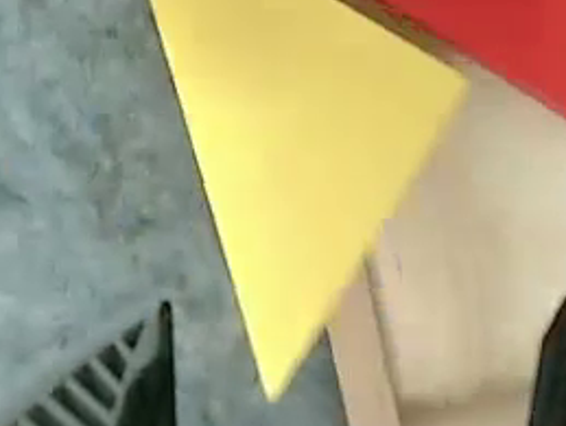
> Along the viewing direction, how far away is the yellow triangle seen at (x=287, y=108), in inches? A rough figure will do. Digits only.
6
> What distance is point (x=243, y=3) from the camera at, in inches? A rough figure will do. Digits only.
6
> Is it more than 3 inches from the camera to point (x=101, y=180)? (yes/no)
Yes
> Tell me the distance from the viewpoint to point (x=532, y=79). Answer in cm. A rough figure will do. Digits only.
18
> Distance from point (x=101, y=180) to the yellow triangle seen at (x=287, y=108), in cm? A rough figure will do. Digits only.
5
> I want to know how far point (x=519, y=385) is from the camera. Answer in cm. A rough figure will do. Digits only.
19
